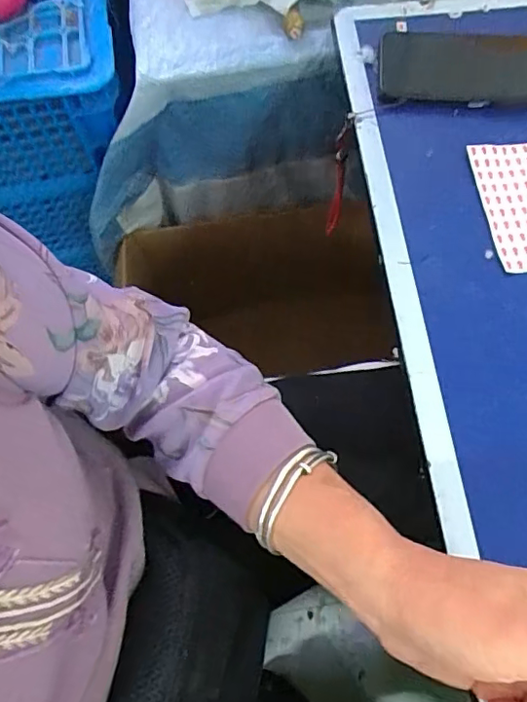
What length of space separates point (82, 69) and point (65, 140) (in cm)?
8.0

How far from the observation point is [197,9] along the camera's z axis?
0.537m

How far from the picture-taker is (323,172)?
26.31 inches

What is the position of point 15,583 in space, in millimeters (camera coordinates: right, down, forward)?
(-112, 104, 260)

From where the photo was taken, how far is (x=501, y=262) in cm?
41.6

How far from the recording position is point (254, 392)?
36.5 centimetres

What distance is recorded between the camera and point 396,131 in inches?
18.08

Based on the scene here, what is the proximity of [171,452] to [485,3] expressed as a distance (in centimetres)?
51.1

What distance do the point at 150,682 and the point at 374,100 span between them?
1.519 ft

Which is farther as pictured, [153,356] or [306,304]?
[306,304]

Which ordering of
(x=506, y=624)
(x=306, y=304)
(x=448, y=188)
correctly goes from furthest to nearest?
(x=306, y=304)
(x=448, y=188)
(x=506, y=624)

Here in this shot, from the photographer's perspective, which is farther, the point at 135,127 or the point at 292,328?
the point at 292,328

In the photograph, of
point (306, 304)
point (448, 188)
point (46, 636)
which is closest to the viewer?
point (46, 636)

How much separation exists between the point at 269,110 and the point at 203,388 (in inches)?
14.14

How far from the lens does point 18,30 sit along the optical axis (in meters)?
0.536

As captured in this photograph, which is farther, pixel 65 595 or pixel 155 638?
pixel 155 638

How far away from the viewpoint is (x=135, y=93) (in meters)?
0.539

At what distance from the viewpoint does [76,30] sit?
0.538m

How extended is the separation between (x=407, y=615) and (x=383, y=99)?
0.397 metres

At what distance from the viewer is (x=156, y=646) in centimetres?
35.0

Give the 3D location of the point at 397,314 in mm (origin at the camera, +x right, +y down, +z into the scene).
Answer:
(98, -28, 401)

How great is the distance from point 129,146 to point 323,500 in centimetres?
43.3

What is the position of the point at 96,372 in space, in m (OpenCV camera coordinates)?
(-0.098, 0.012, 0.334)
